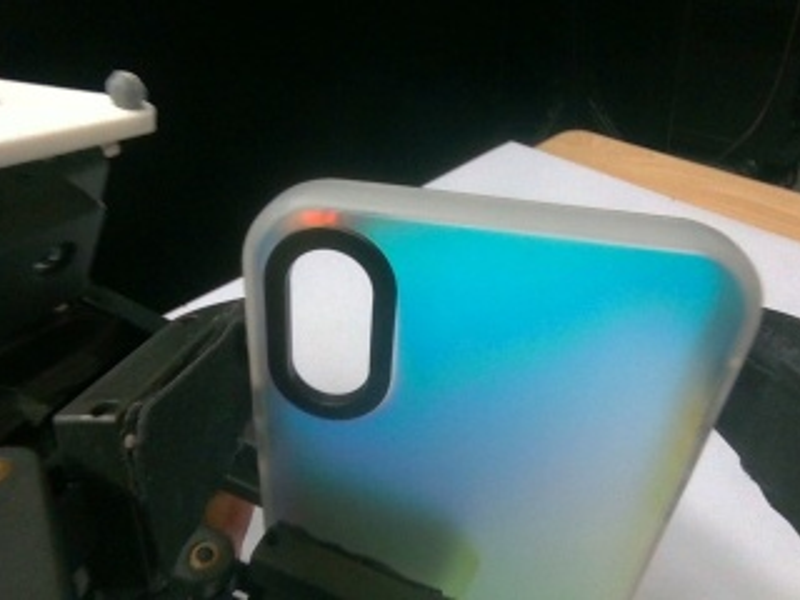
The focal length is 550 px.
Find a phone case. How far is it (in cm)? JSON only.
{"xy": [488, 468], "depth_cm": 8.3}
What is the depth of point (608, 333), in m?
0.072
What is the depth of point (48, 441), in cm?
11.8
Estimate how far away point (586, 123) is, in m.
1.516
